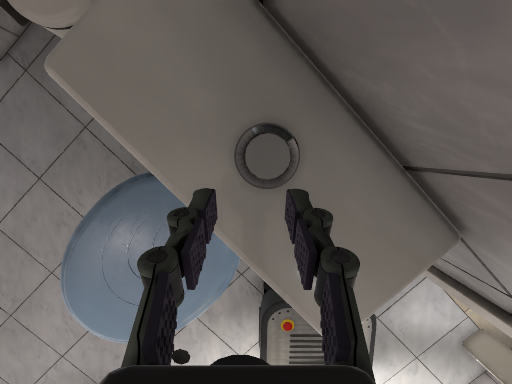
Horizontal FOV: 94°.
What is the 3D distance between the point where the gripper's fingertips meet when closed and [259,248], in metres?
0.099

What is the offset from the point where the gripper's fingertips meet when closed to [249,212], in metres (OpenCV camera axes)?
(-0.003, 0.004, 0.085)

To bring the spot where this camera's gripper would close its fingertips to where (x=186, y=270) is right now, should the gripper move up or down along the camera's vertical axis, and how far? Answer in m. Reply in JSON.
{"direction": "down", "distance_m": 0.018}

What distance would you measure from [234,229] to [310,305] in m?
0.110

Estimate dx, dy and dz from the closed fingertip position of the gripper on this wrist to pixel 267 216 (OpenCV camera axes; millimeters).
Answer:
(14, 7, 86)

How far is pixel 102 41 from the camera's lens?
0.655ft

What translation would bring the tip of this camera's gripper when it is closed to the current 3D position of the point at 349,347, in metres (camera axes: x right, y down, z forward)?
(0.028, 0.026, -0.075)

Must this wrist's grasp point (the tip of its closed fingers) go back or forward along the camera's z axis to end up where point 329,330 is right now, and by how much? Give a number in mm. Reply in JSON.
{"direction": "back", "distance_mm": 66}

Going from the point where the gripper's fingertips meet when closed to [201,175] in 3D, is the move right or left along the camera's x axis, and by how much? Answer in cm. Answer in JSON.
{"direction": "left", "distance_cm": 4.7}

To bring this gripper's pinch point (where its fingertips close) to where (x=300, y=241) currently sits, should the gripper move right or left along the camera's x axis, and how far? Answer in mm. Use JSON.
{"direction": "right", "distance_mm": 24}

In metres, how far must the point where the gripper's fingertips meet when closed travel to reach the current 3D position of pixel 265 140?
0.089

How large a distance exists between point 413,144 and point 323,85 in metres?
0.089

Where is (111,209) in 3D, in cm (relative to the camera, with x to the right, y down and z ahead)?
(-33.7, 4.1, 55.4)

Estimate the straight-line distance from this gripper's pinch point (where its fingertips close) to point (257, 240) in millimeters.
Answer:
95

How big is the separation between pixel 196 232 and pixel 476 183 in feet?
0.629

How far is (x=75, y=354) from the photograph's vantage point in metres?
1.127

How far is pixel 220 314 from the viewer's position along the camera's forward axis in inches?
43.39

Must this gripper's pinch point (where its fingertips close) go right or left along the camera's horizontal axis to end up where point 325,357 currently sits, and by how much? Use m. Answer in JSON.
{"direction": "right", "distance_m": 0.025}

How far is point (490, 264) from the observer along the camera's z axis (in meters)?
0.247

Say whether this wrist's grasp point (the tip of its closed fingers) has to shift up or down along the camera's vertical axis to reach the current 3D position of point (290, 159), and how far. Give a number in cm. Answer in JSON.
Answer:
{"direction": "up", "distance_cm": 4.5}
